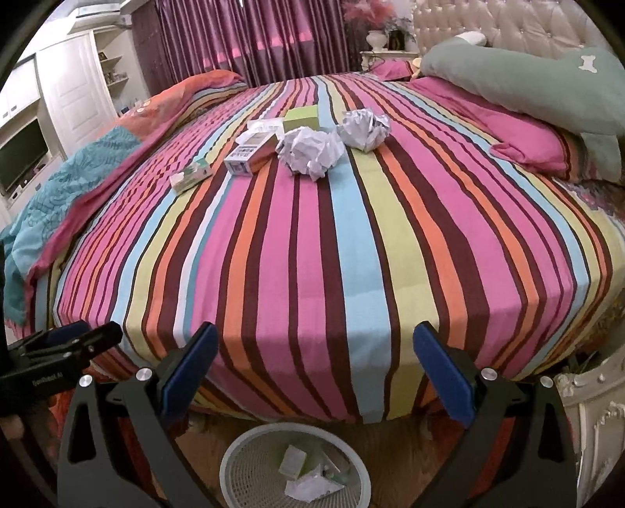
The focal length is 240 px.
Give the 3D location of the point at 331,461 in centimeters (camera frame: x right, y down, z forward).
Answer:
(2.9, 42.7, 36.1)

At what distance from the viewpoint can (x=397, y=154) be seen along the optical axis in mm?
297

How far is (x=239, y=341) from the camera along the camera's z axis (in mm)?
170

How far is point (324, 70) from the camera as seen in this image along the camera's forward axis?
2.14 m

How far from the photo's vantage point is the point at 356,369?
168mm

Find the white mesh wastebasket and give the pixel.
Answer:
(243, 461)

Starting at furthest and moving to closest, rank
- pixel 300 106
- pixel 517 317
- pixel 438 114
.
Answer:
pixel 300 106, pixel 438 114, pixel 517 317

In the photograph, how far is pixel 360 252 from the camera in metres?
0.19

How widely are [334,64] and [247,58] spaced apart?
3.289ft

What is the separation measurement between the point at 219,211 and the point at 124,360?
245 millimetres

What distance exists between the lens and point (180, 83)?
28.68 inches

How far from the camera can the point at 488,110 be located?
1.060 feet

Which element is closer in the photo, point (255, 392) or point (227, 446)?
point (255, 392)

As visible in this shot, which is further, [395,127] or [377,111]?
[377,111]

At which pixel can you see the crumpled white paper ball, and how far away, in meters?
[311, 152], 0.252 meters

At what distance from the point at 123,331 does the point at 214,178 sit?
0.26 meters

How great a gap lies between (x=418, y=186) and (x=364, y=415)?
29.7 cm

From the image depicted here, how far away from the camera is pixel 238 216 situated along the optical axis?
0.832ft

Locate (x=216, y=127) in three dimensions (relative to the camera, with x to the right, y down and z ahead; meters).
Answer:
(-0.291, -0.371, 0.575)
